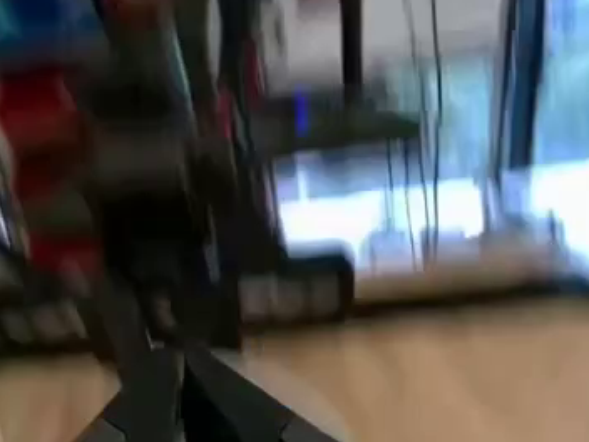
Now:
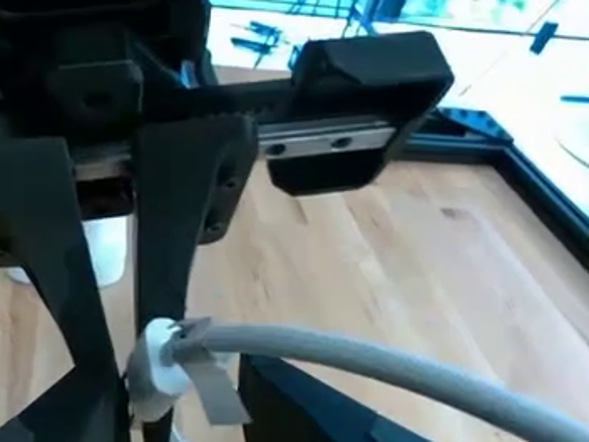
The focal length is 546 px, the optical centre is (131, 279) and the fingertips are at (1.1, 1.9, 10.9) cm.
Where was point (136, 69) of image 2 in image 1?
[174, 262]
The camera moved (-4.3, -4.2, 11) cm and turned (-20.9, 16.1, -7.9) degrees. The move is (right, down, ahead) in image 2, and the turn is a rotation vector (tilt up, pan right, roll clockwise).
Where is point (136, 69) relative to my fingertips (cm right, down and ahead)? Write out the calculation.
In image 1: (174, 262)
Lens distortion: small
With the camera's turn undone = (174, 262) rotated by (20.9, -16.1, 7.9) degrees = (32, 43)
Disparity in x = 32 - 136 = -104 px
Pixels from centre = 32 - 131 = -99 px
Depth = (focal length · move right - pixels from centre · move ahead) / disparity = (546 · (-4.3) - (-99) · 11) / (-104) = (-2347.8 - (-1089)) / (-104) = -1258.8 / (-104) = 12.1 cm
Right of the camera = (x - centre x) · depth / focal length = (136 - 131) · 12.1 / 546 = 0.1 cm
Down from the camera = (y - centre y) · depth / focal length = (69 - 279) · 12.1 / 546 = -4.7 cm
Offset = (right, down, depth) - fingertips = (0.1, -4.7, 12.1) - (1.1, 1.9, 10.9) = (-1.0, -6.6, 1.2) cm
If I closed now, would that point be between the fingertips? no
